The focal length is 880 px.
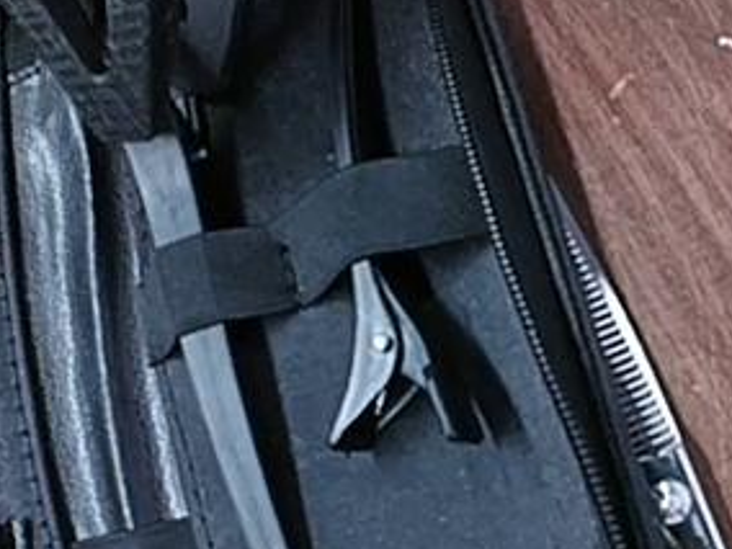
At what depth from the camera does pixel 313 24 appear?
17.9cm

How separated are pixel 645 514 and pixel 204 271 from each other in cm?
9.3

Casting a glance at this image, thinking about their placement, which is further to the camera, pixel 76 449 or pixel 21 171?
pixel 21 171

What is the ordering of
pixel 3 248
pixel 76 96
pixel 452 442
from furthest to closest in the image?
pixel 3 248, pixel 76 96, pixel 452 442

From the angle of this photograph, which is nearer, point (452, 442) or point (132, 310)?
point (452, 442)

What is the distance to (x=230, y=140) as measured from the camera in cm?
18.6

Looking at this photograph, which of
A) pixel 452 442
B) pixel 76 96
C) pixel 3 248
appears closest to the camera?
pixel 452 442

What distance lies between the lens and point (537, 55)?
0.180 metres

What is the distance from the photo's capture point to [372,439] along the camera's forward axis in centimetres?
15.5

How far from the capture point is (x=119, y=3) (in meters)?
0.148

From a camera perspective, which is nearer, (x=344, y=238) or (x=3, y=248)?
(x=344, y=238)

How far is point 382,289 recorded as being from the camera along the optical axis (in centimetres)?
15.2

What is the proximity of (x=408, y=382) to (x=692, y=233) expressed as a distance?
0.206 feet

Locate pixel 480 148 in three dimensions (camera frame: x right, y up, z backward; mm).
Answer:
(20, 22, -153)

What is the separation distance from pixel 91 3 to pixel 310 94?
0.052 meters

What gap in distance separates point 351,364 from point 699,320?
0.217ft

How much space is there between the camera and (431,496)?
14.9 cm

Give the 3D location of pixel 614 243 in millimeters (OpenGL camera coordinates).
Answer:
(48, 6, -166)

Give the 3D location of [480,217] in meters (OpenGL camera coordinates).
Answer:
(0.020, 0.010, -0.149)

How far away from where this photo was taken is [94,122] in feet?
0.567

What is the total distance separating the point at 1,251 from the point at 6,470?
1.97 inches

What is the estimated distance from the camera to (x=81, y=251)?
7.63 inches

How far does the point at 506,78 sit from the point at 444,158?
0.076 ft
